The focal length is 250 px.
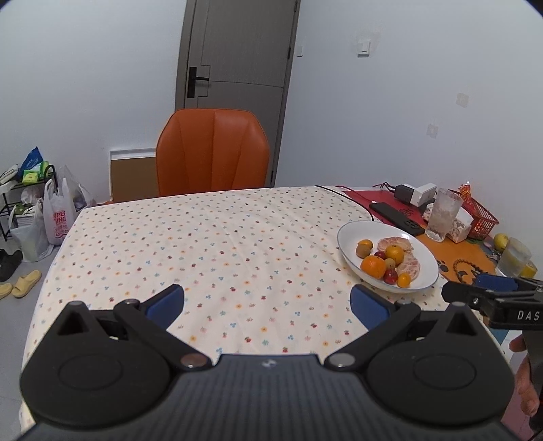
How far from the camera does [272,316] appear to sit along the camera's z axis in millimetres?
319

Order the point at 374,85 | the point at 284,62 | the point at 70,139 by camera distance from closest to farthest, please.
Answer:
the point at 374,85, the point at 70,139, the point at 284,62

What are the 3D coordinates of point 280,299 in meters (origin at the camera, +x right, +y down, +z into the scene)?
(0.017, 0.103, 0.348)

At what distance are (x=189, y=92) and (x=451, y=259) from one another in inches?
72.35

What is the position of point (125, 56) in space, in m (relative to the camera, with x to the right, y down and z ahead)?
(-1.003, -1.187, 1.251)

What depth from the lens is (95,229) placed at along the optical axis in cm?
42.5

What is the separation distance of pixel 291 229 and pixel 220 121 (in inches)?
29.14

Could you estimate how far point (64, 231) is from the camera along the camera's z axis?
1312 millimetres

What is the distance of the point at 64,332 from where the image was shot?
0.204 ft

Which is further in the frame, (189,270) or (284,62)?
(284,62)

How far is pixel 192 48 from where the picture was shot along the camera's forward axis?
1.412 meters

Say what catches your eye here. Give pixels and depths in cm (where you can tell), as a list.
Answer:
- plate (424, 253): 43.4 cm
- orange chair (211, 156): 106.3 cm
- rack (35, 184)

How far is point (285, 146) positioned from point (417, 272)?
1795mm

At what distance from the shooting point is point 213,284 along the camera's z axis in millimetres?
356

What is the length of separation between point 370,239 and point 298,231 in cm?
15.1

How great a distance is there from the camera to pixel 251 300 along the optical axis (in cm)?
33.8

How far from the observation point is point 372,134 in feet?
3.819

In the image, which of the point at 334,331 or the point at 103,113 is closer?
the point at 334,331
